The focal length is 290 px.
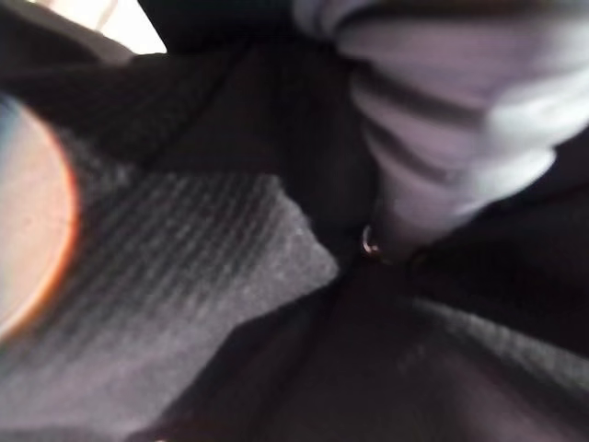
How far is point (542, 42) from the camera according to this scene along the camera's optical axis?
5.9 centimetres

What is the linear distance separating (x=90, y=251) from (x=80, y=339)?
0.02 meters

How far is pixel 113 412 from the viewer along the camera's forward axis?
0.255 feet

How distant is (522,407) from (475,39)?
0.10 m

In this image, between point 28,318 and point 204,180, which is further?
point 204,180

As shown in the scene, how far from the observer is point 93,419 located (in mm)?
74

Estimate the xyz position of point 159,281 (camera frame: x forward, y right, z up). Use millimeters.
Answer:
(77, -38, -12)

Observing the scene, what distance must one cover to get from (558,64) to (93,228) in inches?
4.39

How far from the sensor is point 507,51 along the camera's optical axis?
62 mm

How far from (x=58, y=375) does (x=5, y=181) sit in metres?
0.05

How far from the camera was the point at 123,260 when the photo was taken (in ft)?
0.24

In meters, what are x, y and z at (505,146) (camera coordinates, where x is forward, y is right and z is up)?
(0.078, 0.055, 0.024)

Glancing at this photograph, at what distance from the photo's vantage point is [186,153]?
0.08m

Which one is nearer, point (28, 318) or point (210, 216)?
point (28, 318)

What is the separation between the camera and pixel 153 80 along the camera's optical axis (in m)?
0.08

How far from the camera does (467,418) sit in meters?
0.09

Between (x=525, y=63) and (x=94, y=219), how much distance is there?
0.345 ft

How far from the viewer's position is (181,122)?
0.276ft

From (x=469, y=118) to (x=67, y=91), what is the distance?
104 mm

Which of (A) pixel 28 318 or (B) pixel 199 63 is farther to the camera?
(B) pixel 199 63

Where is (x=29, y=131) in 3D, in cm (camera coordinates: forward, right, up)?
(6.6, -6.4, 2.5)
